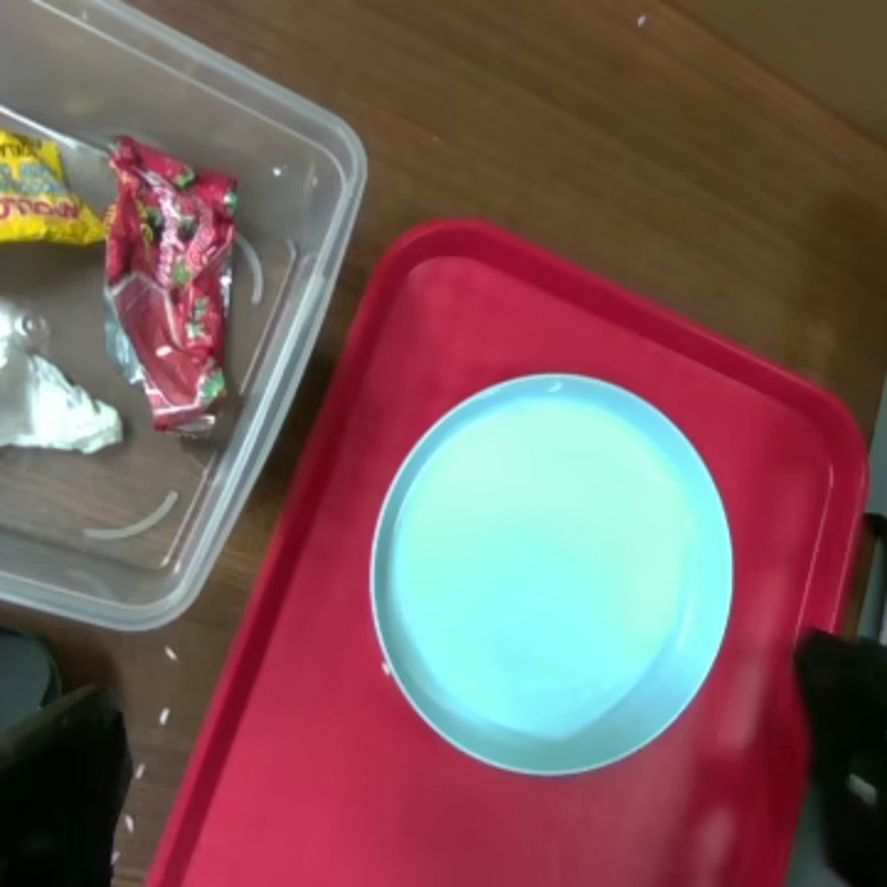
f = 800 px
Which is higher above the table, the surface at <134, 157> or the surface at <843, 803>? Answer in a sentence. The surface at <843, 803> is higher.
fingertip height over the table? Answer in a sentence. The drop is 27.6cm.
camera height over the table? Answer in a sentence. The camera is at 36.8cm.
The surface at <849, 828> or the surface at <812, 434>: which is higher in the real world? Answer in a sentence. The surface at <849, 828> is higher.
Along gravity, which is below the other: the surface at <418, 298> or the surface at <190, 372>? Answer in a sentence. The surface at <418, 298> is lower.
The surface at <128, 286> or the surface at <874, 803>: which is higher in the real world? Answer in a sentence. The surface at <874, 803> is higher.
